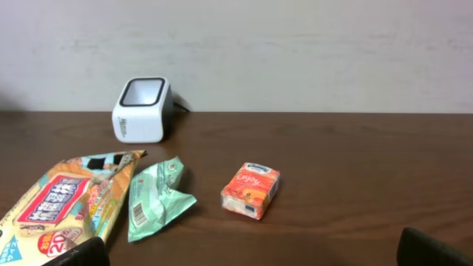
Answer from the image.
When the barcode is dragged toward the photo's centre, which side of it leads, right or left?
(A) right
(B) left
(A)
Which direction, right or left, would you tug the barcode to get it farther from the middle of the image?
(A) right
(B) left
(B)
Of the right or left border of the picture, which does the green packet at (158, 202) sit nearer to?
(A) left
(B) right
(A)
